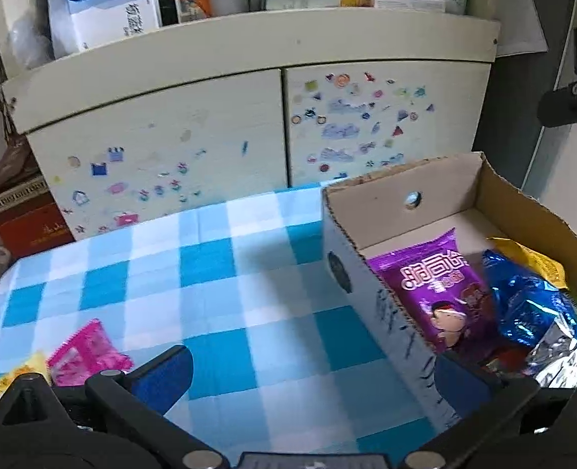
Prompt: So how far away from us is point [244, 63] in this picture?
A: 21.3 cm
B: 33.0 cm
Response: B

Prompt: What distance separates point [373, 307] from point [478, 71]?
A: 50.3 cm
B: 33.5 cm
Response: B

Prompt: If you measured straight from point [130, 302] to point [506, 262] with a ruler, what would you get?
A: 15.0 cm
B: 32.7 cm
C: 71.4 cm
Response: B

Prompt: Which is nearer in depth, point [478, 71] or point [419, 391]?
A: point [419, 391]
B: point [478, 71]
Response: A

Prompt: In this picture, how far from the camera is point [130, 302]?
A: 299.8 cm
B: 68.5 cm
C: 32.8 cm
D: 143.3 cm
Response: C

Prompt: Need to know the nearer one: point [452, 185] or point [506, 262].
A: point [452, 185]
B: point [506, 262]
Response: B

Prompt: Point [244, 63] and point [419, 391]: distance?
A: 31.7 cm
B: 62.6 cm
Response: A

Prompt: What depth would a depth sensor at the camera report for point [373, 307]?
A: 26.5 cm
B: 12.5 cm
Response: A

